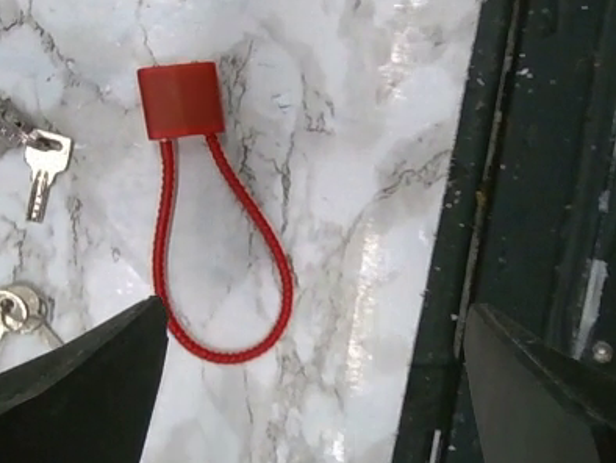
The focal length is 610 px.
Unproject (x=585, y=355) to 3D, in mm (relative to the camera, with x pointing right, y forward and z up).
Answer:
(149, 318, -67)

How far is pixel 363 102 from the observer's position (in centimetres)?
29.5

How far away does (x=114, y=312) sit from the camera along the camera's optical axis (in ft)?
0.94

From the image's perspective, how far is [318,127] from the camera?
293mm

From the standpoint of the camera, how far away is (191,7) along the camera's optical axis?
0.923 ft

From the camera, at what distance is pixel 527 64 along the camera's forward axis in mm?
306

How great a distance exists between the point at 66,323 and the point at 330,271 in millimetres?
125

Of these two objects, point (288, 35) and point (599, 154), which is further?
point (599, 154)

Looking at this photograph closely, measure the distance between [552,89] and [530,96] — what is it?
1.2 cm

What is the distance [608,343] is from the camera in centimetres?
32.0

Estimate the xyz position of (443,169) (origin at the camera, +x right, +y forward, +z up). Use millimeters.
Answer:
(68, 303, 31)

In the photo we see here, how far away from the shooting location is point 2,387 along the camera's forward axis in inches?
3.70

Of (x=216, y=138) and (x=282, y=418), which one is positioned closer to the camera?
(x=216, y=138)

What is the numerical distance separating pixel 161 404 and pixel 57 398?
0.699ft

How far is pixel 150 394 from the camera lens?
132mm

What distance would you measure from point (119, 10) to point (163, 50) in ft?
0.08

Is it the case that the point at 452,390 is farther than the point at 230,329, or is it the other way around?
the point at 452,390

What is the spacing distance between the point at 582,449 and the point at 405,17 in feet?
0.85

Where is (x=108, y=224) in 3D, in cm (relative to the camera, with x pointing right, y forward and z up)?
(-9.1, 28.4, 0.3)

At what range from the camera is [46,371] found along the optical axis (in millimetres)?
101

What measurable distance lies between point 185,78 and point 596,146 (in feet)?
0.69
